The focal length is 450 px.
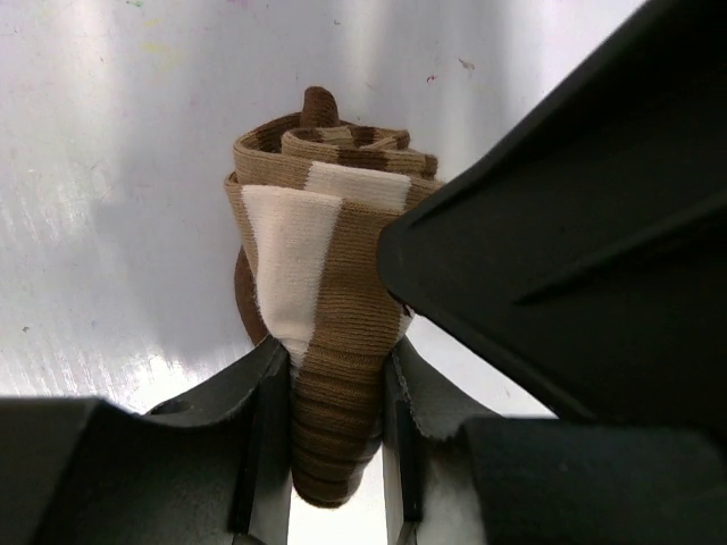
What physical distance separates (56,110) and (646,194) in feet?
0.428

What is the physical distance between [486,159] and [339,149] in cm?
3.7

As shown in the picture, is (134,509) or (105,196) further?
(105,196)

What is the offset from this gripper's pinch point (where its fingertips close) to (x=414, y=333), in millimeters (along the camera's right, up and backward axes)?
(26, -5, -26)

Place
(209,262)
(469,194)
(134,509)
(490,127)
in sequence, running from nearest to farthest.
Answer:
1. (134,509)
2. (469,194)
3. (209,262)
4. (490,127)

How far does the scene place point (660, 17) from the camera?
0.049 meters

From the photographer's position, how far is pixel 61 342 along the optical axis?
5.02 inches

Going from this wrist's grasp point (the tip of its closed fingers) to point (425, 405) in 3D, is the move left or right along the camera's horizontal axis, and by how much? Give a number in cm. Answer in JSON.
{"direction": "right", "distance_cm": 1.7}

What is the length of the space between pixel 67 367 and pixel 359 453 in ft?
0.295

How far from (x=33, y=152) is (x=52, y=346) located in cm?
5.4

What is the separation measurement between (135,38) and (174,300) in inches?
2.86

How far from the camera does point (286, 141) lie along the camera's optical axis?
97mm

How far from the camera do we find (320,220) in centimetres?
9.5

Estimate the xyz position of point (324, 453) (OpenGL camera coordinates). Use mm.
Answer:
(-9, -44, -110)

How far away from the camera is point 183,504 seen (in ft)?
0.174

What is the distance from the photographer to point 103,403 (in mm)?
38

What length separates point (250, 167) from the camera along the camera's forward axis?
0.097 metres

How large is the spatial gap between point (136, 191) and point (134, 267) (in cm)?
2.2

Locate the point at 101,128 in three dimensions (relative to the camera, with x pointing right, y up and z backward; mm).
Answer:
(-69, 39, -116)

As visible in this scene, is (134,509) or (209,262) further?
(209,262)

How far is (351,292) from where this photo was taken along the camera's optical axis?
102 millimetres

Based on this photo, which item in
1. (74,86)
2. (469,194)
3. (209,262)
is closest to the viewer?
(469,194)

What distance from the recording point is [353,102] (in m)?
0.140

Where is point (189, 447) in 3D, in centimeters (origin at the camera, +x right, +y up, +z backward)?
(-1.8, -1.8, -4.6)

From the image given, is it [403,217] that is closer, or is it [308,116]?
[403,217]

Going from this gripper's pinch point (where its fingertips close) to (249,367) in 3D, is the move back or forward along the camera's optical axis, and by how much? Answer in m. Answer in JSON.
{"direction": "back", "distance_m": 0.051}

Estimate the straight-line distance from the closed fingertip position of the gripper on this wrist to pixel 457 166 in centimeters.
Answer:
7.1
